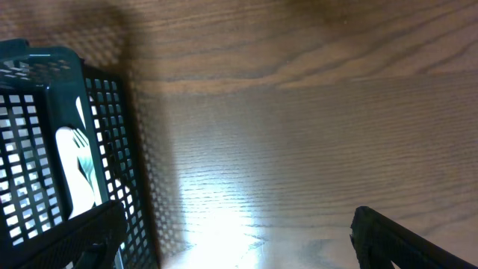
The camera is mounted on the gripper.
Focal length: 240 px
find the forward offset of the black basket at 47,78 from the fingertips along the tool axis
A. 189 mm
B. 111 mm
A
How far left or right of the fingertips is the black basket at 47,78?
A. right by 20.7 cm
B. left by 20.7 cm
B
